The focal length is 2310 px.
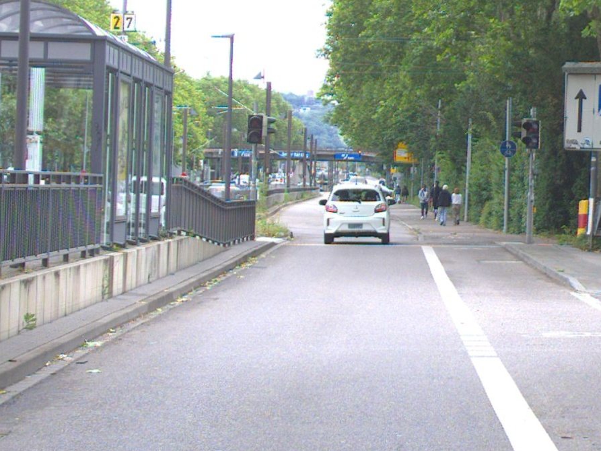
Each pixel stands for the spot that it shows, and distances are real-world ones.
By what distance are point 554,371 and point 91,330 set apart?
5.18 meters

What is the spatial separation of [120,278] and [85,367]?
24.6 feet

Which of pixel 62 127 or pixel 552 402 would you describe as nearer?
pixel 552 402

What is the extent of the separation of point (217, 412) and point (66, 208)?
816 cm

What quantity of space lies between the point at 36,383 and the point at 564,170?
49.4m

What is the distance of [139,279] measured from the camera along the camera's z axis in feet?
93.4

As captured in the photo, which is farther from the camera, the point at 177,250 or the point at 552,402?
the point at 177,250

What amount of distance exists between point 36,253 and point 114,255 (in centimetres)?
551

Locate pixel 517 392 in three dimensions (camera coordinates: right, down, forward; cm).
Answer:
(159, 122, 1693)

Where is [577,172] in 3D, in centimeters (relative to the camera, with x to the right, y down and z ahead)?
(777, -148, 6442)

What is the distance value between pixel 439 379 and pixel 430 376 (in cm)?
29

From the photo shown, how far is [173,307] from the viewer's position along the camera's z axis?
27853 millimetres

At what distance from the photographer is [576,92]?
62800 millimetres

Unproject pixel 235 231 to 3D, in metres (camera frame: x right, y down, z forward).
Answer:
(-1.27, 0.12, 45.41)

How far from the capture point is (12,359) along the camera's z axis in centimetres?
1836

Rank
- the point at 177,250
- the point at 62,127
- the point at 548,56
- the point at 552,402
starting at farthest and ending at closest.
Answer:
the point at 548,56 > the point at 177,250 > the point at 62,127 > the point at 552,402

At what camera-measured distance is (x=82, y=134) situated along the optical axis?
27.7 meters

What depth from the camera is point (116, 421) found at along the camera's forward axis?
1501 centimetres

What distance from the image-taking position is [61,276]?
22.2m

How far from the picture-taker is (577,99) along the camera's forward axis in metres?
62.6

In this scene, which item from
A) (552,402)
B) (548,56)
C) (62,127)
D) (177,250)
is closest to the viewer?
(552,402)

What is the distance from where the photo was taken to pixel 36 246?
21.5 metres
